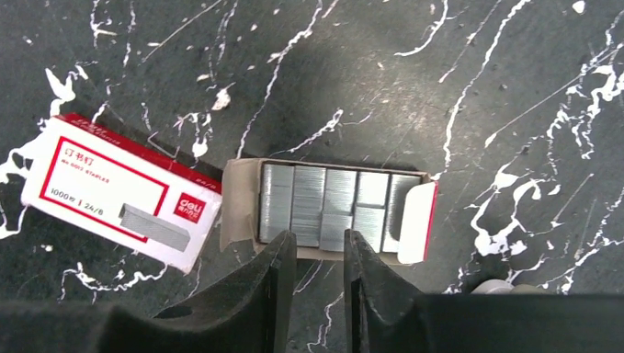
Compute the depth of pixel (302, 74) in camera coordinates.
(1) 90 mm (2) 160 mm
(2)
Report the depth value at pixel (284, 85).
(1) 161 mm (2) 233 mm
(1)
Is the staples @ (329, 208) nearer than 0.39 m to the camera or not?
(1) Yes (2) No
(1)
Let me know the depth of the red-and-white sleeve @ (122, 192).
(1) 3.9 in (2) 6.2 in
(2)
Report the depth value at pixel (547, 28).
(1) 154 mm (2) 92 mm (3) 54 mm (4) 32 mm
(1)
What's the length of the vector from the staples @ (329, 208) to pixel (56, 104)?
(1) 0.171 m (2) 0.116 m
(2)
